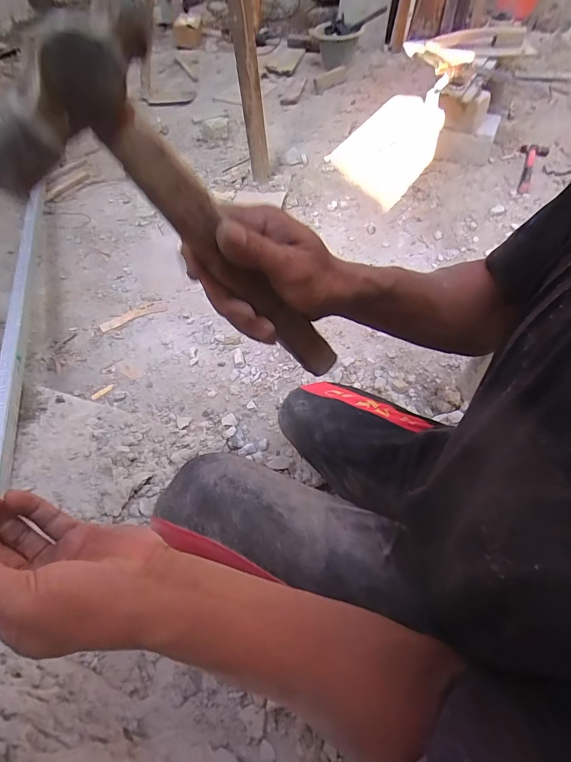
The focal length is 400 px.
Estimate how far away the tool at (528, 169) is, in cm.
146.4
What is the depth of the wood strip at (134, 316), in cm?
116.4
